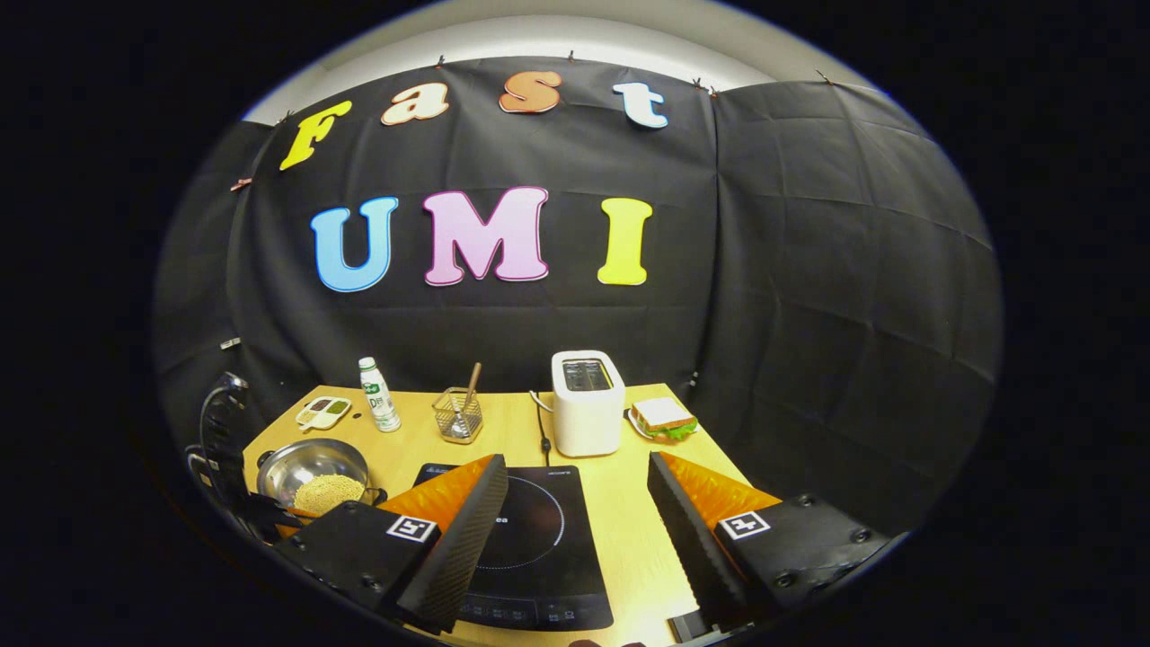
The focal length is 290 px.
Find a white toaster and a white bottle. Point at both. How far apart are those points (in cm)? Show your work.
White toaster: pixel (585, 376), depth ≈ 55.4 cm
White bottle: pixel (373, 383), depth ≈ 51.5 cm
Difference across the image ≈ 46.9 cm
Depth difference = 55.4 − 51.5 = 3.9 cm
Straight-line distance = √(difference across the image² + depth difference²) = √(46.9² + 3.9²) = 47.1 cm
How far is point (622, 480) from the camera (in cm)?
44.6
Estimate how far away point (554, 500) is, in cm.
35.1
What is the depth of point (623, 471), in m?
0.47
